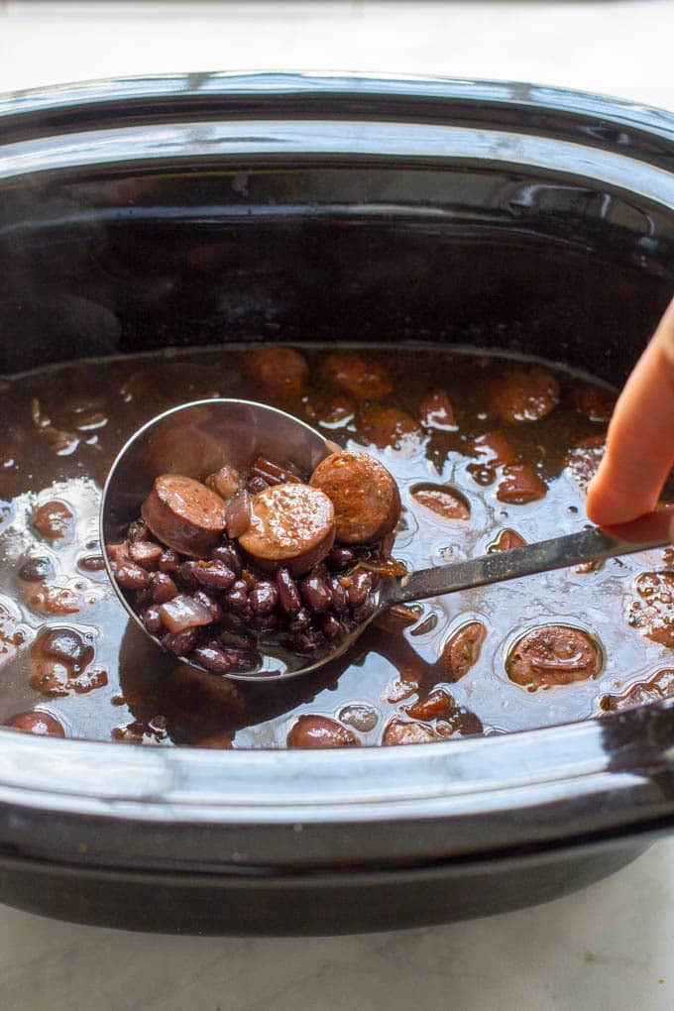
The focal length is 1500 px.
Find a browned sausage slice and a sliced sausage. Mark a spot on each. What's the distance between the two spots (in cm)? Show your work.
Browned sausage slice: pixel (553, 657), depth ≈ 46.0 cm
Sliced sausage: pixel (289, 527), depth ≈ 44.4 cm
Difference across the image ≈ 9.0 cm
Depth difference = 46.0 − 44.4 = 1.6 cm
Distance = √(difference across the image² + depth difference²) = √(9.0² + 1.6²) = 9.1 cm
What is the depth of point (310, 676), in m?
0.45
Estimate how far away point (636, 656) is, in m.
0.47
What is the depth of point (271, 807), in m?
0.35
